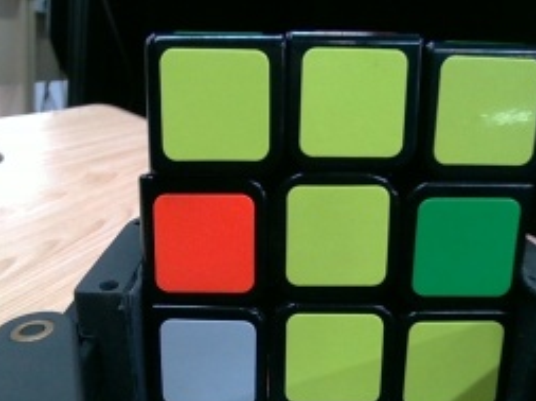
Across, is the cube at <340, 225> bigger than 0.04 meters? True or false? False
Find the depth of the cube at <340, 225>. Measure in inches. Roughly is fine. 3
